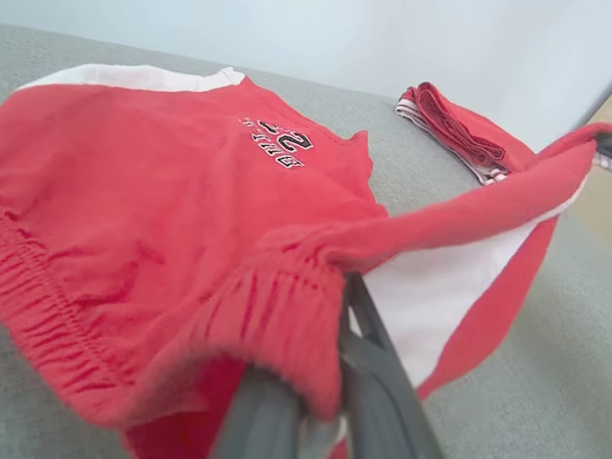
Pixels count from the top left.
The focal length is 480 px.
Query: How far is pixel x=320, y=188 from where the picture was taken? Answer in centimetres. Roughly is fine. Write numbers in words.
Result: twenty-nine centimetres
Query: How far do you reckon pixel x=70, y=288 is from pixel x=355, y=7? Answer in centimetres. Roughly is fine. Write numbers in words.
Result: sixty-seven centimetres
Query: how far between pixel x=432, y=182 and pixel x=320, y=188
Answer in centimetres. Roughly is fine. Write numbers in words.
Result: seventeen centimetres
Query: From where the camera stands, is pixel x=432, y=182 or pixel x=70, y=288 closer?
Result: pixel x=70, y=288
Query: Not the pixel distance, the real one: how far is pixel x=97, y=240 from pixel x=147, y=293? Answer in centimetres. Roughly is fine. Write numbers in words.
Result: three centimetres
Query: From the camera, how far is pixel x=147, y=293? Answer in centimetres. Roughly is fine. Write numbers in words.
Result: seventeen centimetres
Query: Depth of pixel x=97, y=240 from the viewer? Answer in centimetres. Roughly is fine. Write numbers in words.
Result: seventeen centimetres
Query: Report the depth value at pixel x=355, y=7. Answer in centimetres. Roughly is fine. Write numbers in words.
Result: seventy centimetres
